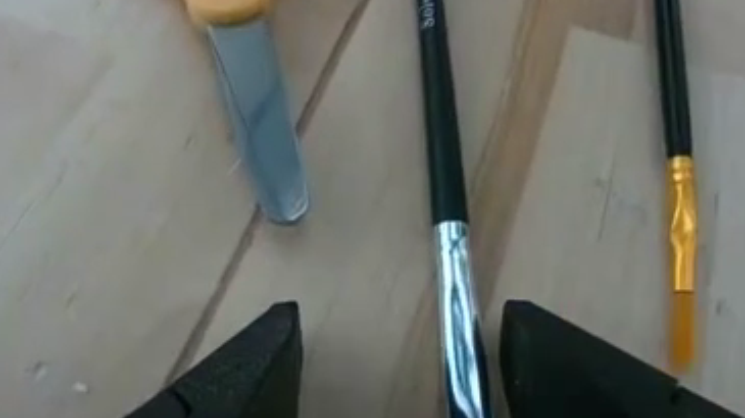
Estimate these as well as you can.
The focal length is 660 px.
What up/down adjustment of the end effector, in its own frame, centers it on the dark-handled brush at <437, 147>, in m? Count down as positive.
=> -0.024
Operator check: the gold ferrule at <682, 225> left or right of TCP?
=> right
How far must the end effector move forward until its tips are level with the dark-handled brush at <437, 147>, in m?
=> 0.027
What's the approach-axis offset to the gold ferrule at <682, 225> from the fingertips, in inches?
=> 0.7
